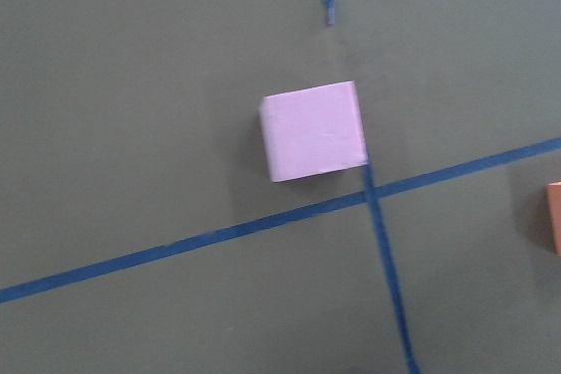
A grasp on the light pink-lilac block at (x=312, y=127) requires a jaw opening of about 6.9 centimetres.
